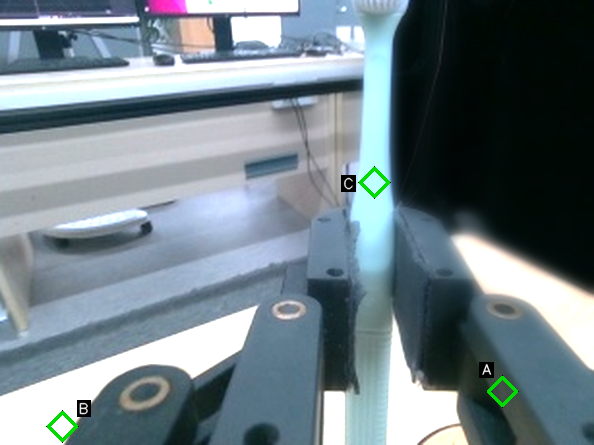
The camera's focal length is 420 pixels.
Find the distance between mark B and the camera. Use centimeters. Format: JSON {"result_cm": 33.5}
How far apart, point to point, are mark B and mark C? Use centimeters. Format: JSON {"result_cm": 35.3}
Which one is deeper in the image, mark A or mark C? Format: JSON {"result": "mark C"}
